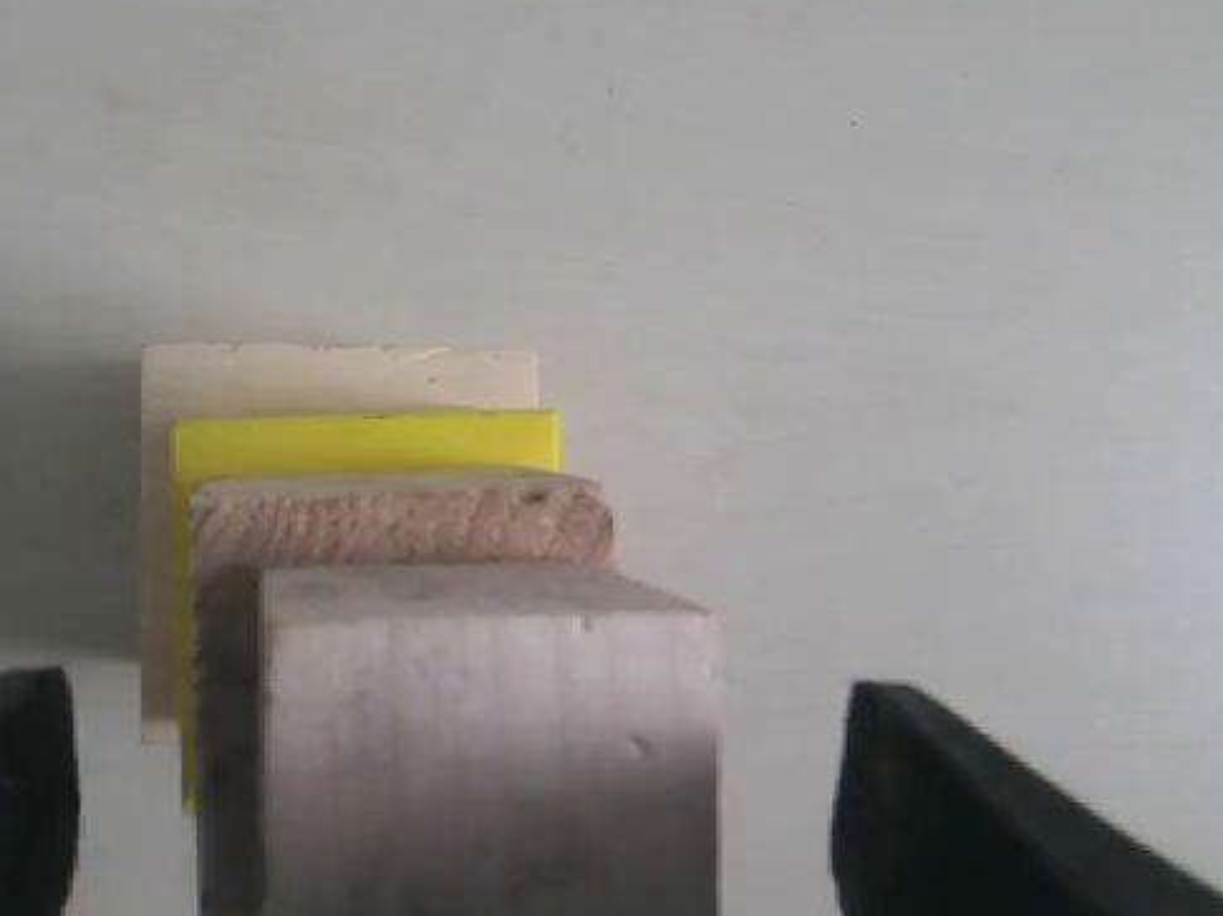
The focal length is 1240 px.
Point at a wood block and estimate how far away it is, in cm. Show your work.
Location: (495, 733)
Opposite edges: (264, 828), (718, 832)
Apparent size = √((718 − 264)² + (832 − 828)²) = 454 px
Actual size ≈ 3.9 cm
Distance = focal length × actual size ÷ apparent size = 1240 × 3.9 ÷ 454 = 10.7 cm
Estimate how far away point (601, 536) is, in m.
0.144
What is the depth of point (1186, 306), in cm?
36.1
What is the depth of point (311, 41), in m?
0.323
